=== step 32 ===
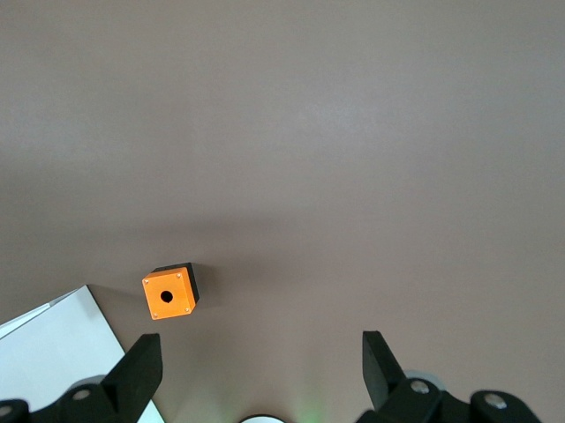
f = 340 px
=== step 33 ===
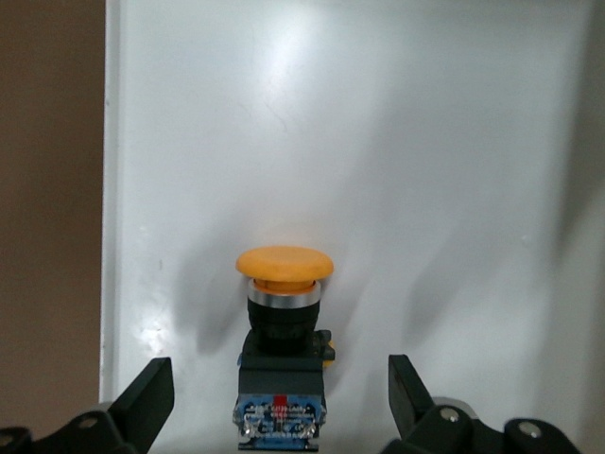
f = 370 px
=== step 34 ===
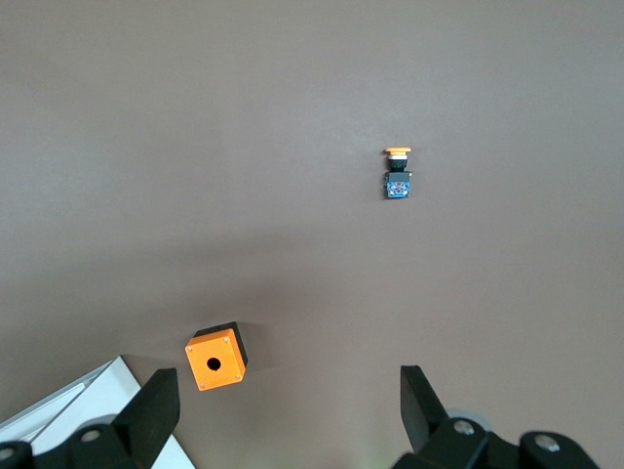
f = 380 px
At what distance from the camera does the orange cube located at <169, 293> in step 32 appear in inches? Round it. In camera coordinates, the orange cube located at <169, 293> in step 32 has a depth of 24 in.
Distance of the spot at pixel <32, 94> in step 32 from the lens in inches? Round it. The spot at pixel <32, 94> in step 32 sits 24 in from the camera.
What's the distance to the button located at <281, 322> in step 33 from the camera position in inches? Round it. Along the camera's viewing axis, the button located at <281, 322> in step 33 is 5 in out.
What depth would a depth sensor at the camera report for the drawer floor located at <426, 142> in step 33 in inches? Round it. The distance between the lens and the drawer floor located at <426, 142> in step 33 is 6 in.
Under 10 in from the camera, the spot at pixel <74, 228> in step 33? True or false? true
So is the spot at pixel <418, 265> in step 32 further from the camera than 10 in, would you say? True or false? true
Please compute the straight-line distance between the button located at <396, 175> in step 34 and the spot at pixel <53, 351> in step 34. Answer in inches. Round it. The spot at pixel <53, 351> in step 34 lies at a distance from the button located at <396, 175> in step 34 of about 26 in.
